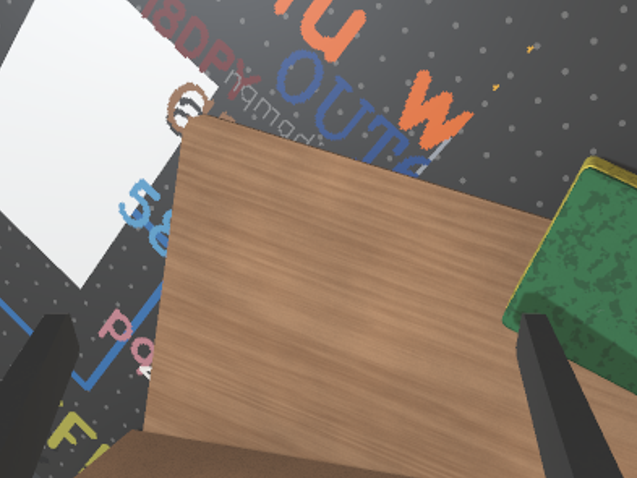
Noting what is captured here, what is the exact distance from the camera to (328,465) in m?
0.312

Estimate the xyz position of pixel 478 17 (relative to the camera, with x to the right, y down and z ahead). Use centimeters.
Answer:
(5.2, -7.2, 24.8)

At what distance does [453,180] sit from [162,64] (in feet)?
0.396

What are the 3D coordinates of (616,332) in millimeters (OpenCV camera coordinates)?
(92, 29, 230)

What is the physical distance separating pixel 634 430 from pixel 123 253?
0.704 ft

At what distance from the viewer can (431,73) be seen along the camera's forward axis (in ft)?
0.847

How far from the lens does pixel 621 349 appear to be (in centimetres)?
23.0

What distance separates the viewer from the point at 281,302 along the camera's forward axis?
0.993ft

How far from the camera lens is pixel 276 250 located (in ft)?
0.975

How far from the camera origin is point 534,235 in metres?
0.258

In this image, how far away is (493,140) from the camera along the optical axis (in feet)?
0.841

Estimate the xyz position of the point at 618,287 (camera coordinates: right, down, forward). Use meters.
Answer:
(0.091, 0.015, 0.226)

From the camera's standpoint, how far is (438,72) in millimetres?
257

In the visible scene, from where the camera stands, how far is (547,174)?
0.253 meters
